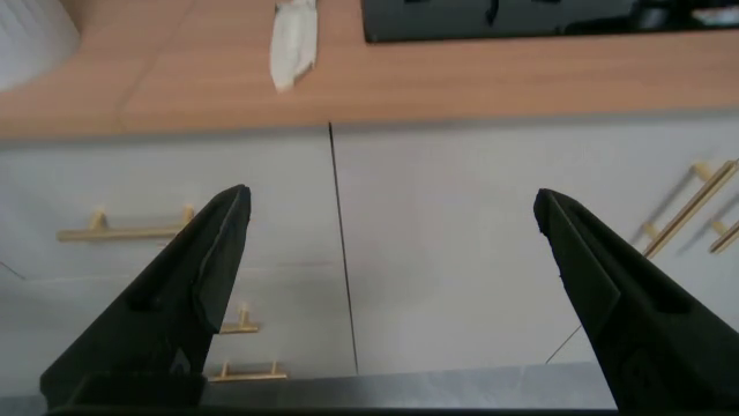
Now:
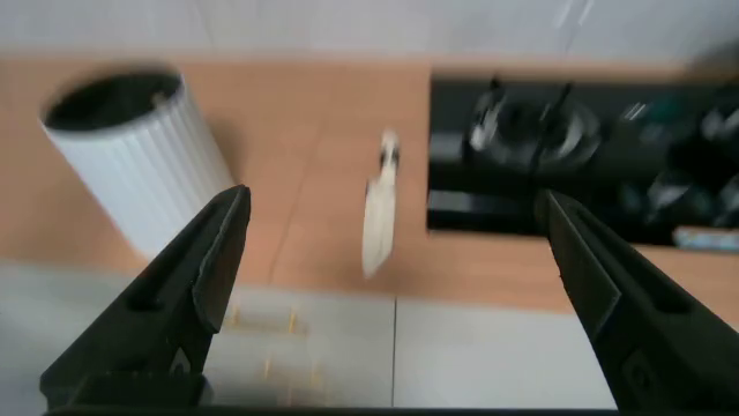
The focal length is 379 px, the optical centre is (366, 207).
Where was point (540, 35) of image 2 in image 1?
out of view
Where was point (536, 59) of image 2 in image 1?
out of view
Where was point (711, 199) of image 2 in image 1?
out of view
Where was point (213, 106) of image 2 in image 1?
out of view
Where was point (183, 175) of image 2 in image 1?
out of view
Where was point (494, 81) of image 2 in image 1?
out of view
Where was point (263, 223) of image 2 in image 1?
[116, 57]
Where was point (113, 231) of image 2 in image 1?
out of view
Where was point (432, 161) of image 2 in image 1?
out of view
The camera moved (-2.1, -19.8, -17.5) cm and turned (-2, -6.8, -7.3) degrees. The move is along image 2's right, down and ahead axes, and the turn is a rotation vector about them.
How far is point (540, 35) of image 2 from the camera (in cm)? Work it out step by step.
In image 1: out of view, so can't triangulate
Depth by eye ≈ 80.5 cm
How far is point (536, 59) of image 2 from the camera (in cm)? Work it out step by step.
In image 1: out of view, so can't triangulate
Depth by eye ≈ 81.4 cm
